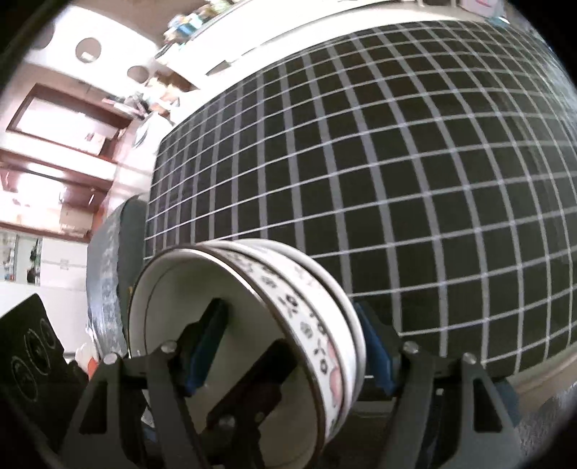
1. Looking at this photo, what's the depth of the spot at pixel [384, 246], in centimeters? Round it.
Roughly 22 centimeters.
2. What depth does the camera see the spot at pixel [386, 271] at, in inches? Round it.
It's 8 inches away.
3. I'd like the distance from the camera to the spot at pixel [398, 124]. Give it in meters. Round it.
Depth: 0.22 meters.
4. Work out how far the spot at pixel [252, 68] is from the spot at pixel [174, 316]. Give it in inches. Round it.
Approximately 58 inches.
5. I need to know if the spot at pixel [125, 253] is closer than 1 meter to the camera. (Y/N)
Y.
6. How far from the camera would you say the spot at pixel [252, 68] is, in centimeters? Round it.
103 centimeters from the camera.
